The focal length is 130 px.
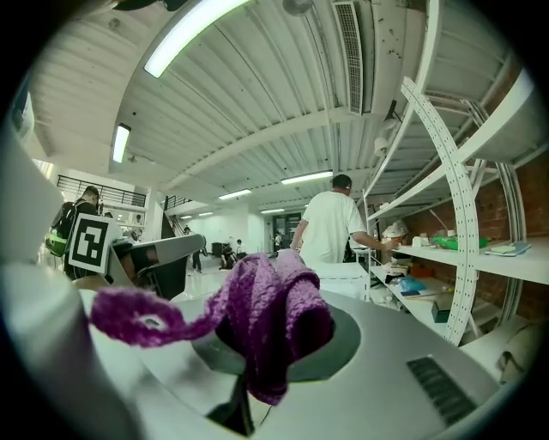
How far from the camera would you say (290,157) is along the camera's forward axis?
9.029 ft

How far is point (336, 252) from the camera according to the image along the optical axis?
997mm

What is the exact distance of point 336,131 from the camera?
1.922 metres

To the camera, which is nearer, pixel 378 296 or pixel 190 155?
pixel 378 296

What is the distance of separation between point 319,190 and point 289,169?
2.033m

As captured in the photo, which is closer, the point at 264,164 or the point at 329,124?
the point at 329,124

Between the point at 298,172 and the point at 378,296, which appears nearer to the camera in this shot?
the point at 378,296

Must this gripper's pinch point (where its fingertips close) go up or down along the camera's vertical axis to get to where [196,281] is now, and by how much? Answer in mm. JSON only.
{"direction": "down", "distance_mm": 1620}

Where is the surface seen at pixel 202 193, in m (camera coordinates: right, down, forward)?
(-2.833, -1.029, 4.451)

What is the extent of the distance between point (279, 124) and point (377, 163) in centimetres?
274.2

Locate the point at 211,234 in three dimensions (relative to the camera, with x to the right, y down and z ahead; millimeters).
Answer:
(-3307, 661, 6033)

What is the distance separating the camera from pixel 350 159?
2.711m

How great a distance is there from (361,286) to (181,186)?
505.5 centimetres

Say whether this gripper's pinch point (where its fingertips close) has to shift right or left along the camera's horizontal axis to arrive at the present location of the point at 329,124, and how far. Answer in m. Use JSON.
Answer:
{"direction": "right", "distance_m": 0.733}

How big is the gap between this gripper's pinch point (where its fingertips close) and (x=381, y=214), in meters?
1.839

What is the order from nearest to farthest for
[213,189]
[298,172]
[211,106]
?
[211,106]
[298,172]
[213,189]

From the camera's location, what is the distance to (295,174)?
350.3 cm

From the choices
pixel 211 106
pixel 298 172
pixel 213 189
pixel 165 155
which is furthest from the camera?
pixel 213 189

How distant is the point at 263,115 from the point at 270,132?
286 millimetres

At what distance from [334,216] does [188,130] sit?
8.555 feet

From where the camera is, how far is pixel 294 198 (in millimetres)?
5642

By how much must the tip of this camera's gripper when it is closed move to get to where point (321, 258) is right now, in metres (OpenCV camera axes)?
(0.368, 0.256, 0.914)

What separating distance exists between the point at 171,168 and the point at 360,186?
20.084ft

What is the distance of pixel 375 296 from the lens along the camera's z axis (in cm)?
158.4

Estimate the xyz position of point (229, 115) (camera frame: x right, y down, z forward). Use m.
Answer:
(-0.729, -1.593, 1.573)

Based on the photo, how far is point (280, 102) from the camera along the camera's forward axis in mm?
1422

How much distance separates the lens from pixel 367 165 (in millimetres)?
2866
